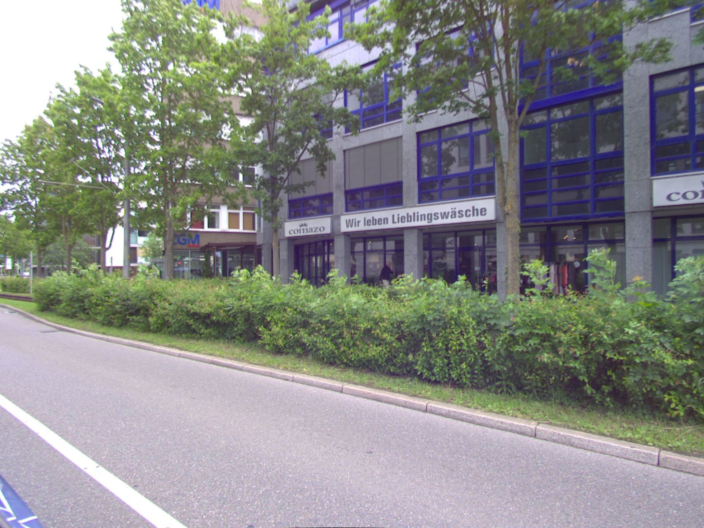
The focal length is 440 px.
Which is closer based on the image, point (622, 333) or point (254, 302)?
point (622, 333)

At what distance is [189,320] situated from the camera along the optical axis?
9.20m

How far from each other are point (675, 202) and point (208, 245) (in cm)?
2719

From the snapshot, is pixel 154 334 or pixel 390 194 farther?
pixel 390 194

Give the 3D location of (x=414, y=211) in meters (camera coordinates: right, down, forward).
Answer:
(2.40, -1.96, 16.93)

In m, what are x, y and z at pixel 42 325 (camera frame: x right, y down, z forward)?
(-10.00, 1.94, 13.89)

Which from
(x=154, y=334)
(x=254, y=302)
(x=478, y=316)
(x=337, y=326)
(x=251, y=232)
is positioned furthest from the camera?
(x=251, y=232)

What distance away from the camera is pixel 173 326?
970cm

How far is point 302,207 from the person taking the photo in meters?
21.4

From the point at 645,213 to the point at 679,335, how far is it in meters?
10.0

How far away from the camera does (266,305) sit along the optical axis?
7658mm

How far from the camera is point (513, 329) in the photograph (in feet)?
16.1

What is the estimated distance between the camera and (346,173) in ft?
64.0

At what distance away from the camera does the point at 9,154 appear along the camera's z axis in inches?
1346

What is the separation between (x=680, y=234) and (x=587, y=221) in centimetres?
267

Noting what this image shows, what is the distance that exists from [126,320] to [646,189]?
1459 cm

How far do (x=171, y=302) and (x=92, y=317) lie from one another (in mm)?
4237

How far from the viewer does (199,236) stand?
31.1 meters

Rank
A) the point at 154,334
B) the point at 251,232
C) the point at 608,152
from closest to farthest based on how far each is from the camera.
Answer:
the point at 154,334 < the point at 608,152 < the point at 251,232

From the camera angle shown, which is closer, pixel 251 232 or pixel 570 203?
pixel 570 203

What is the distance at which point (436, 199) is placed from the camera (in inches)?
661

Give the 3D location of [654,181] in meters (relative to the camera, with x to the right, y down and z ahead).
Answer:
(8.30, -2.19, 12.30)

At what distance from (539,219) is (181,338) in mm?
11714
